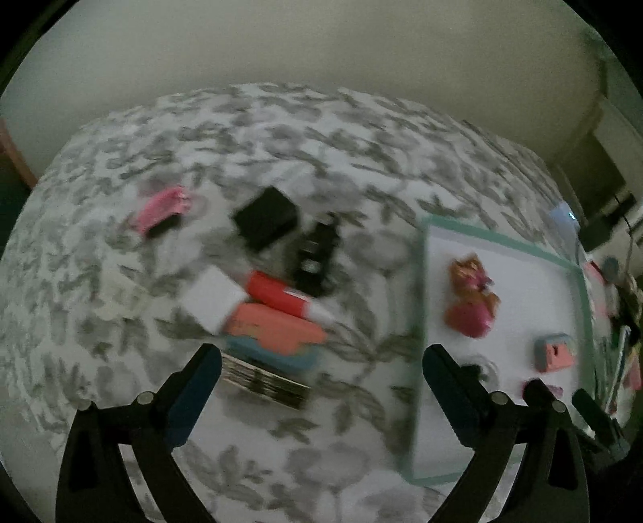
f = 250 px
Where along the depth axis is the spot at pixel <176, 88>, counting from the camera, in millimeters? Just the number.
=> 366
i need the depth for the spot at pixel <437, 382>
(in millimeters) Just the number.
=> 90
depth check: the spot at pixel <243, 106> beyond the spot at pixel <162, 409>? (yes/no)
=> yes
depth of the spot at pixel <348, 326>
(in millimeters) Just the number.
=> 202
